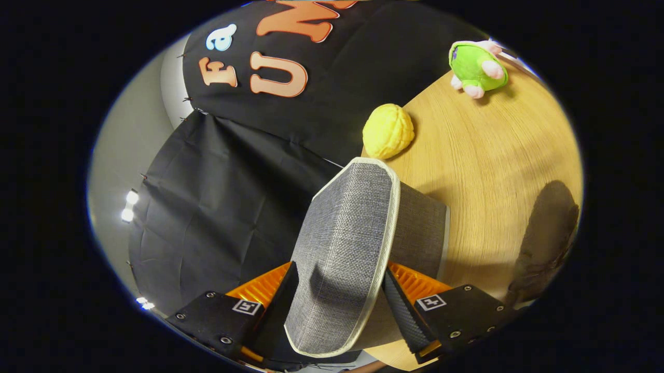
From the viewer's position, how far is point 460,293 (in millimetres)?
61

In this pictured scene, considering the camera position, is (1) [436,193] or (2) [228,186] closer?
(1) [436,193]

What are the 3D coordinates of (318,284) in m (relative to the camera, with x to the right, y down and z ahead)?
(-0.015, 0.086, 0.122)

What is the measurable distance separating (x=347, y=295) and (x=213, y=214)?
0.971 metres

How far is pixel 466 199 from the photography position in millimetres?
196

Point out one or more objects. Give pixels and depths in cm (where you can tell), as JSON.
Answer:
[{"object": "storage box", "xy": [420, 227], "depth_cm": 17.7}, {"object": "green plush toy", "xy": [475, 67]}, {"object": "yellow toy", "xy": [388, 130], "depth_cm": 35.6}, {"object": "wooden table", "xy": [492, 155]}]

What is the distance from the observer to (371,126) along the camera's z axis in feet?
1.291

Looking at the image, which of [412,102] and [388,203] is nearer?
[388,203]

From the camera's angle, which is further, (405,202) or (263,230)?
(263,230)

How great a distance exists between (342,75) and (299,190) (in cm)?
71.5

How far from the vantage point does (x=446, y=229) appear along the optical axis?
0.668ft

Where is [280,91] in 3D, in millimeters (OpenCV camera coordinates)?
(-263, -554, 637)

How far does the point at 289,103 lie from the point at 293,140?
321 mm

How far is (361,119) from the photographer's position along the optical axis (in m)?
0.711

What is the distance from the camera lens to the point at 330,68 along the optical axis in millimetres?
467

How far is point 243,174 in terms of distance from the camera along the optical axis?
2.828 feet

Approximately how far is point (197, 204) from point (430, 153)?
1.135 m

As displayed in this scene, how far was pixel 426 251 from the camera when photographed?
17.4 cm
